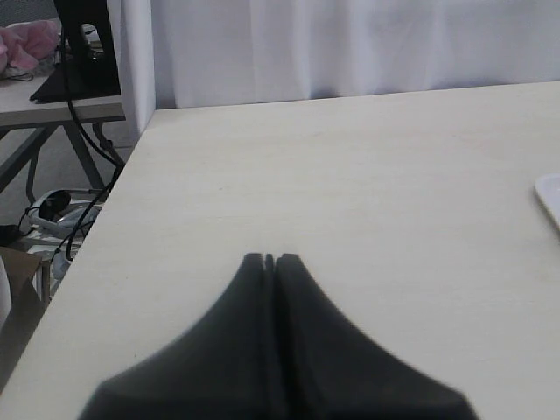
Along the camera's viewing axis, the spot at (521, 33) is 0.607 m out.
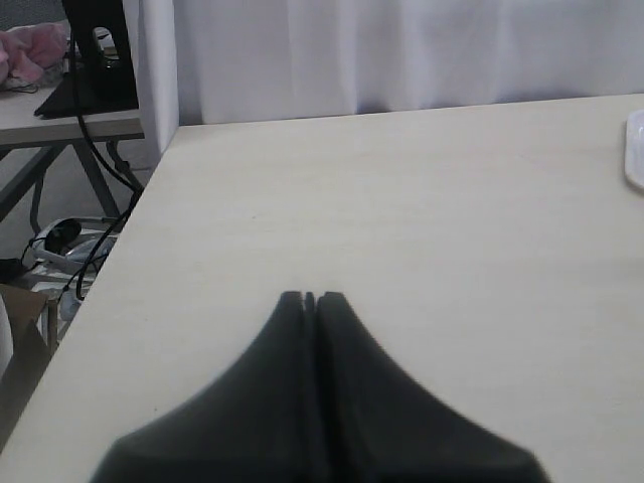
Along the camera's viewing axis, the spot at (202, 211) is 0.512 m out.
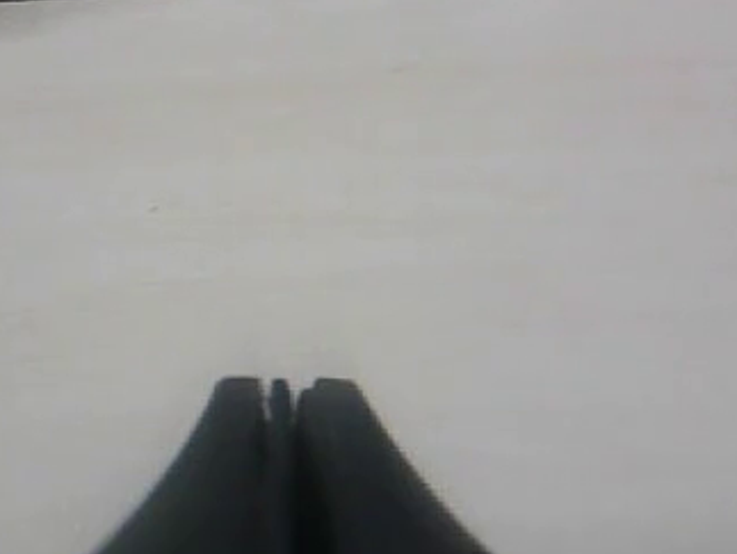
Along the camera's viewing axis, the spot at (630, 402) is 0.375 m out.
